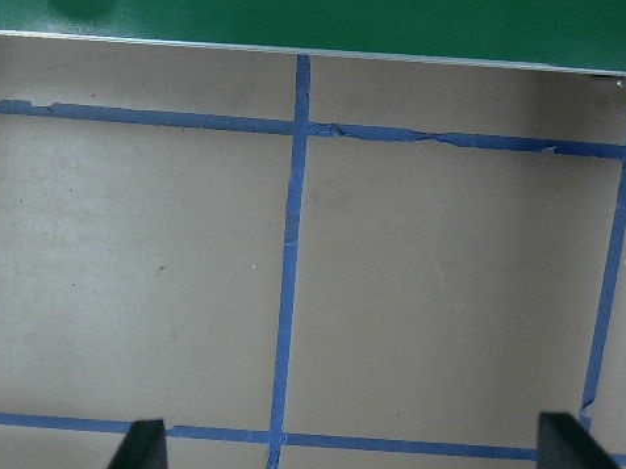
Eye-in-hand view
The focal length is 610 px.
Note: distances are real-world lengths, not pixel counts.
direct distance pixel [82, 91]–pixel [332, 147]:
18 cm.
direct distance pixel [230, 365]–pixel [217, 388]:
2 cm.
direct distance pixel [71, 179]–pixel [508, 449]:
39 cm.
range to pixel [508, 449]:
49 cm.
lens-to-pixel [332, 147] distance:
44 cm.
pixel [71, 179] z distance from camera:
44 cm.
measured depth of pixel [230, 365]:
47 cm.
